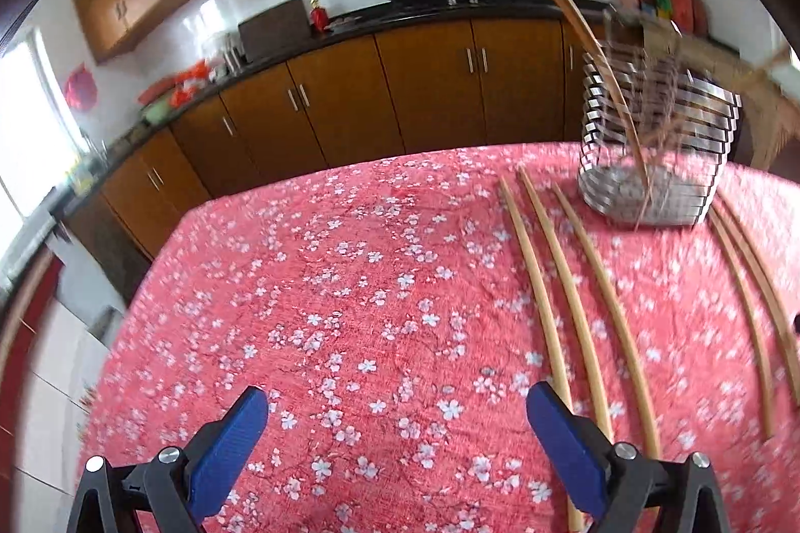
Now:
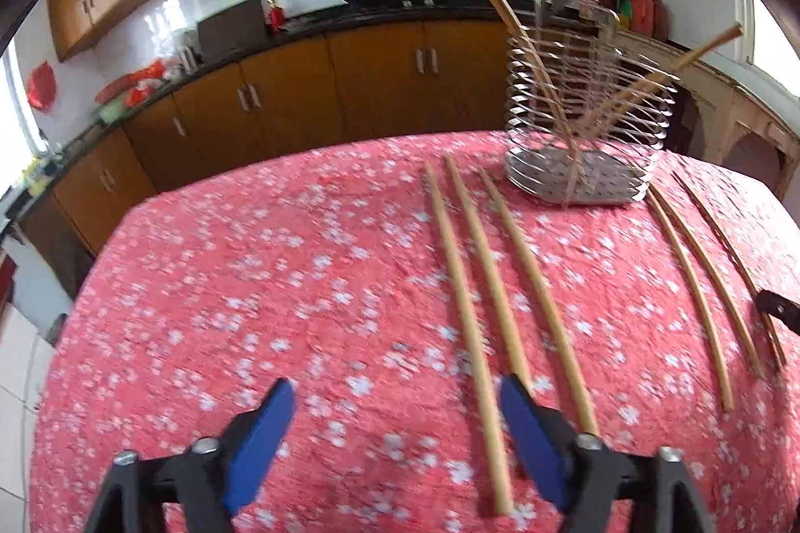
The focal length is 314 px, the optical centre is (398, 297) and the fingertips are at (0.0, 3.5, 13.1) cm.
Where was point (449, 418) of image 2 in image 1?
[532, 441]
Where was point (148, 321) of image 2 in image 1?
[216, 333]
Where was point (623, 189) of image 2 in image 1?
[688, 211]
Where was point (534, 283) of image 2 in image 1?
[610, 309]
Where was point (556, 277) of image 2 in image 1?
[630, 303]
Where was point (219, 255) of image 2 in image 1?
[292, 267]
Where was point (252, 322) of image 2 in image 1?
[335, 341]
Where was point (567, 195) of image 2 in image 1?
[639, 217]
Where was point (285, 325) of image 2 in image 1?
[371, 346]
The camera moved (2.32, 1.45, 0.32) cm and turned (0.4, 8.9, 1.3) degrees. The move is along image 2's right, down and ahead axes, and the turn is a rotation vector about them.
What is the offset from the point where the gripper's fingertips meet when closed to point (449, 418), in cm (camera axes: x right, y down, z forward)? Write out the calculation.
In image 1: (532, 441)
Lens distortion: too large to triangulate
Depth: about 13.7 cm
Right of the camera: about 2.4 cm
Down from the camera: about 5.7 cm
Offset = (right, down, depth) - fingertips = (2.4, 5.7, 13.7) - (0.0, 3.5, 13.1) = (2.4, 2.2, 0.6) cm
If I closed now, would that point be between the fingertips? no
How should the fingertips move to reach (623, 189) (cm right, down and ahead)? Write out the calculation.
In image 1: (688, 211)
Lens distortion: too large to triangulate
Depth: about 21.5 cm
Right of the camera: about 20.3 cm
Down from the camera: about -9.7 cm
Offset = (right, down, depth) - fingertips = (20.3, -9.7, 21.5) - (0.0, 3.5, 13.1) = (20.3, -13.2, 8.4) cm
If I closed now, would that point be between the fingertips? no
